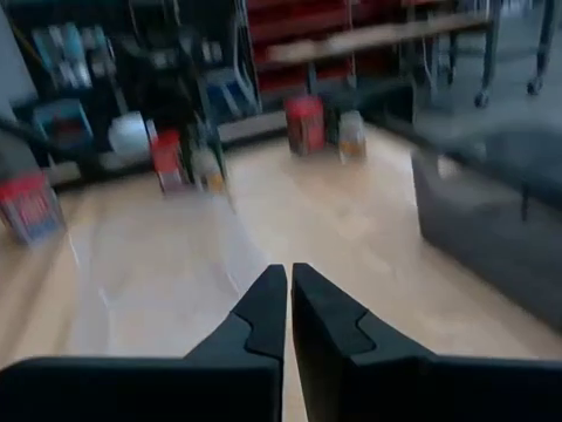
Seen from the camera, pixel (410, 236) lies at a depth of 393 millimeters.
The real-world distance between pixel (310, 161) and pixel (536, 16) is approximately 4812 millimeters.
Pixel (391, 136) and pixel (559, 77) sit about 4203 millimeters from each other.
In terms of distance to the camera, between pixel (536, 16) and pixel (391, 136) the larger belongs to pixel (536, 16).
